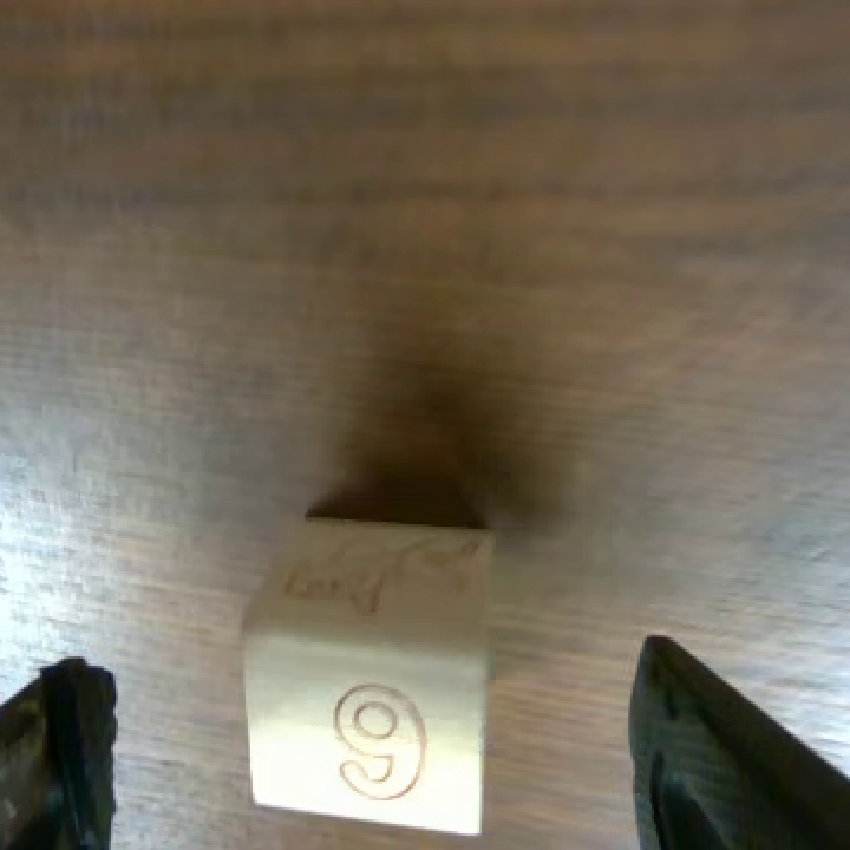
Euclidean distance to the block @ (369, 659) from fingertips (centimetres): 1.2
